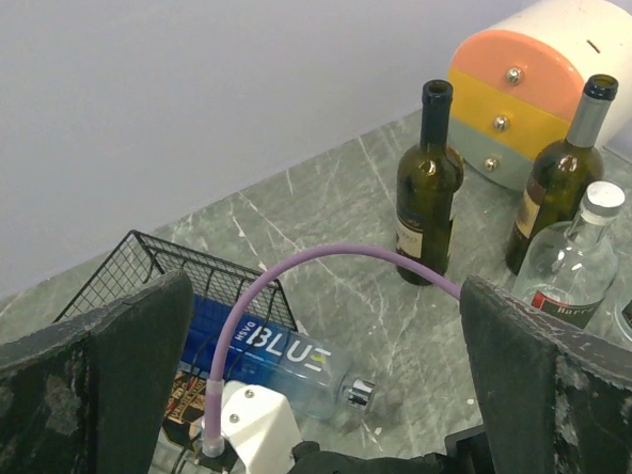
gripper needs to avoid the capped dark bottle seen at (x=556, y=184) — move left or right?
left
Would a person carrying the capped dark bottle seen at (x=556, y=184) over to the uncapped dark bottle seen at (x=426, y=194) have to move it toward the right or the left side of the photo?
left
To end up at the uncapped dark bottle seen at (x=426, y=194), should the blue-labelled bottle seen at (x=266, y=350) be nudged left or right?
right
Which direction in the image, down or up, should the capped dark bottle seen at (x=556, y=184) be moved toward the blue-labelled bottle seen at (x=266, y=350)?
down
Up or down: where is the uncapped dark bottle seen at (x=426, y=194) in the image relative to the blue-labelled bottle seen at (x=266, y=350)?
up
